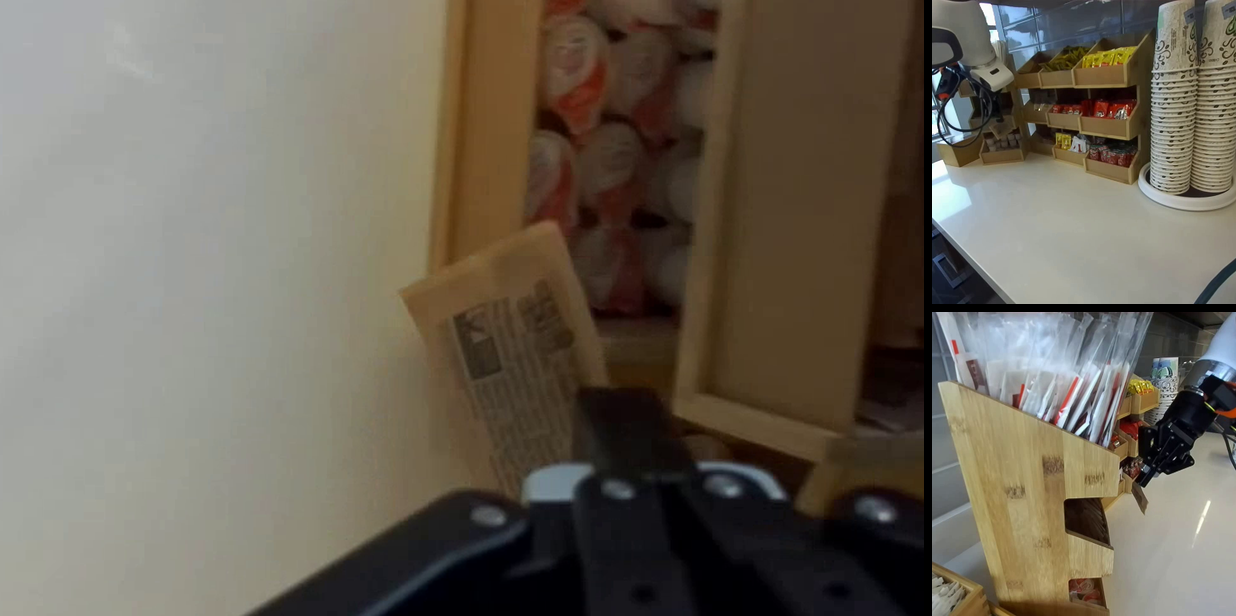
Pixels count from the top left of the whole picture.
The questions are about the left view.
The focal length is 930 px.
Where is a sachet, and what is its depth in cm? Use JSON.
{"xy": [504, 328], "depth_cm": 18.5}
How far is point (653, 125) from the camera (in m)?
0.374
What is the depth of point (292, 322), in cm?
33.5
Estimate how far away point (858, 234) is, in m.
0.225
